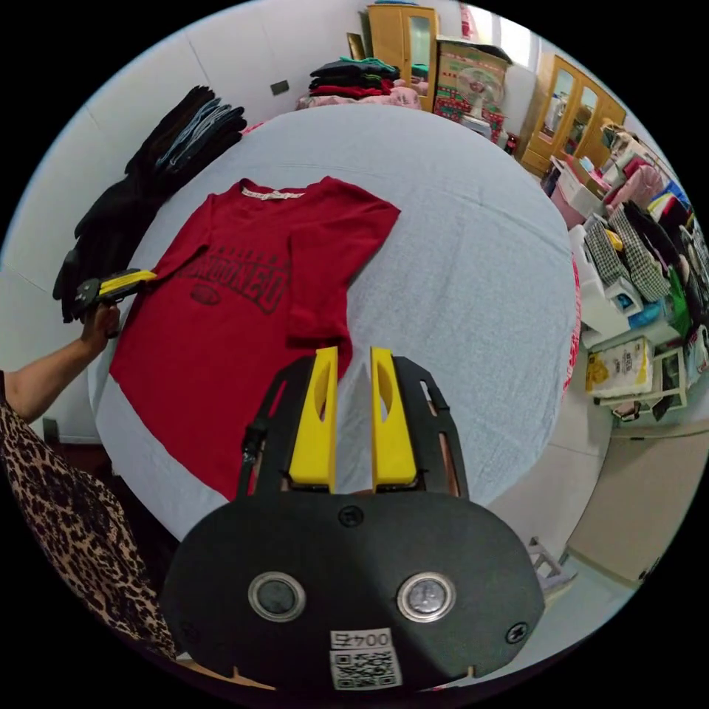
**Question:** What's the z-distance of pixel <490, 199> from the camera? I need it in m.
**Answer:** Pixel <490, 199> has a depth from the camera of 0.199 meters.

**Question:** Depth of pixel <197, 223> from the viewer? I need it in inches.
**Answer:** Pixel <197, 223> sits 9.6 inches from the camera.

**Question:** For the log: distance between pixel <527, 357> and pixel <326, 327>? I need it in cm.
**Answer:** Straight-line distance, pixel <527, 357> to pixel <326, 327>: 20.6 centimeters.

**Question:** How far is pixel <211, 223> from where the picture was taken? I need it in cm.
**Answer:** In this image, the depth of pixel <211, 223> is roughly 24.7 centimeters.

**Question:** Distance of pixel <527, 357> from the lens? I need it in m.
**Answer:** Relative to the camera, pixel <527, 357> sits at a depth of 0.170 meters.

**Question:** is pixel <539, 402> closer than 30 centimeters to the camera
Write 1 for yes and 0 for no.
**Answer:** 1

